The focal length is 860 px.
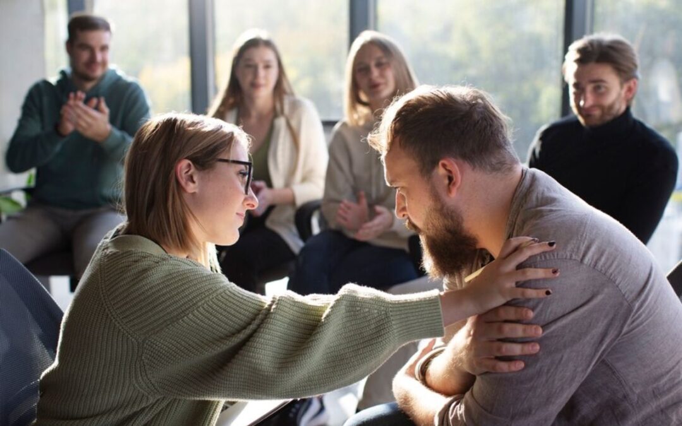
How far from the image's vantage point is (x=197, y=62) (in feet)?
16.3

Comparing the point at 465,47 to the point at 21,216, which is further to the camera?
the point at 465,47

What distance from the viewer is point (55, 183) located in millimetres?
3816

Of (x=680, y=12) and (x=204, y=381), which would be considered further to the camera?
(x=680, y=12)

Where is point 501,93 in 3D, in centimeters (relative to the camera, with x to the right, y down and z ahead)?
(86, -65, 466)

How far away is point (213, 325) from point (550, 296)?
586 millimetres

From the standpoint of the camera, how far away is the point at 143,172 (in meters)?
1.74

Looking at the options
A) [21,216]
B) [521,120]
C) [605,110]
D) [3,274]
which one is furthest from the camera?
[521,120]

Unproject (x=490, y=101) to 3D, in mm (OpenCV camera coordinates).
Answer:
(294, -219, 1690)

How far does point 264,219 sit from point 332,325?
2266 millimetres

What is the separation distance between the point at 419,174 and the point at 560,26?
3.09m

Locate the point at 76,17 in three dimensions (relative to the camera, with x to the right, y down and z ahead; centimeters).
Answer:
(-120, -88, 391)

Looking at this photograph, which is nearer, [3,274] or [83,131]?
[3,274]

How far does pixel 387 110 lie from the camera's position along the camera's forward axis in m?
1.79

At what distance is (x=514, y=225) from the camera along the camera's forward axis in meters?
1.58

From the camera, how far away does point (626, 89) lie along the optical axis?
312 centimetres

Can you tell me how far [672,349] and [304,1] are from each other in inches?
147

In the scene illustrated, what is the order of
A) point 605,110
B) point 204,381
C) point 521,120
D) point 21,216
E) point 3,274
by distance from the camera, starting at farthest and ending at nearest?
point 521,120
point 21,216
point 605,110
point 3,274
point 204,381

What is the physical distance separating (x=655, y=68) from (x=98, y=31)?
9.03 ft

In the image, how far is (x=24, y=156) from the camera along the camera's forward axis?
3.79 metres

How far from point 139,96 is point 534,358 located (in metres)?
2.87

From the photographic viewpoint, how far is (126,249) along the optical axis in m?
1.65

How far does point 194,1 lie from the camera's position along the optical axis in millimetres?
4883
